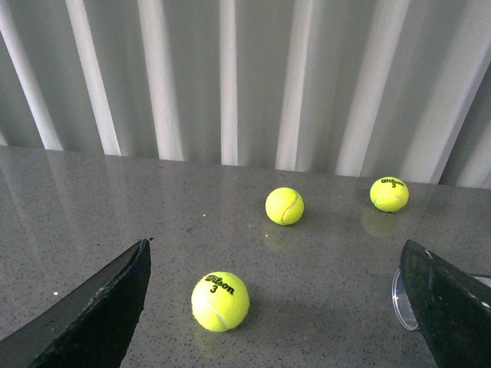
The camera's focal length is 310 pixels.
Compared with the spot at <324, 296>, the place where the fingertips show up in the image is higher.
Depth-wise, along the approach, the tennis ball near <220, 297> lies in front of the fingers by 15.8 cm.
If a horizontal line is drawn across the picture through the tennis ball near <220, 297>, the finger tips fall above it.
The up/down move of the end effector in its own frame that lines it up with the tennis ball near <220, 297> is 20.6 cm down.
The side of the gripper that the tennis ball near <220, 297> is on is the left.
